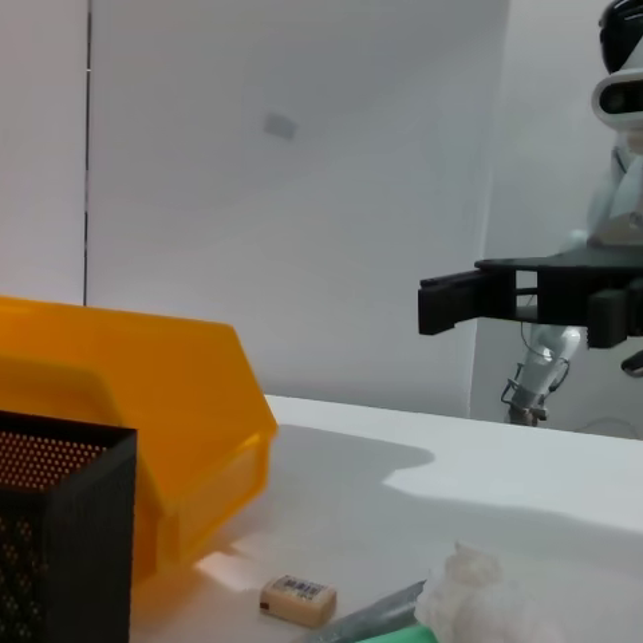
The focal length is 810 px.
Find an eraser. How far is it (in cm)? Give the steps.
Position in the image: (299, 598)
Endpoints: (260, 590), (334, 611)
Size in pixels = sqrt((334 - 260)^2 + (611 - 590)^2) = 77 px
Actual size ≈ 3.7 cm
Distance from the camera = focal length * actual size / size in pixels = 810 * 3.7 / 77 = 38.9 cm
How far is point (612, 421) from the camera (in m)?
2.608
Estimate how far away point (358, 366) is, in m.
0.820
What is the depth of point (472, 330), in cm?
79.8
